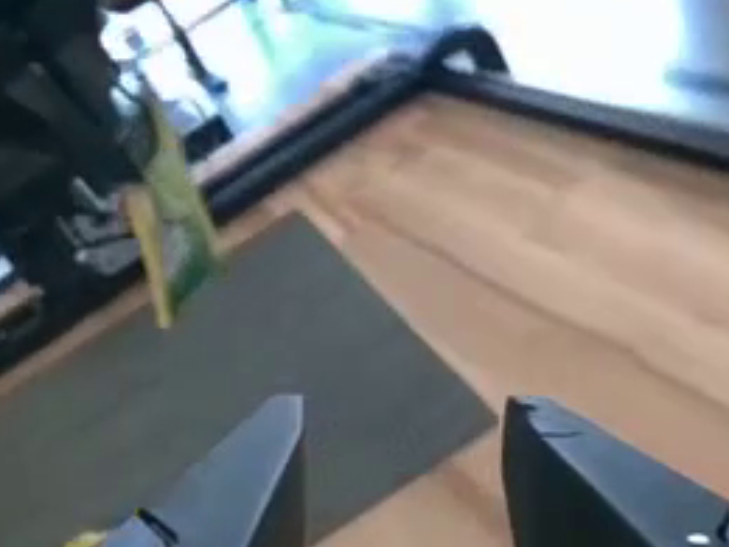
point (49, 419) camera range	0.65 m
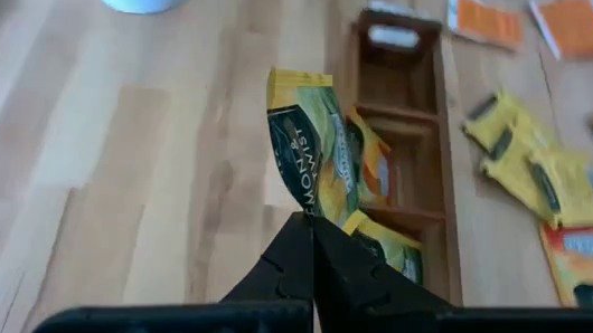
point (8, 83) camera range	0.30 m
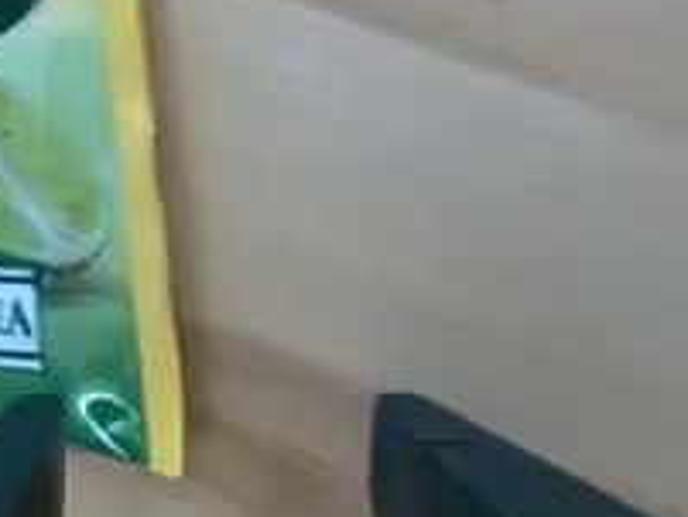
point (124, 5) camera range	0.11 m
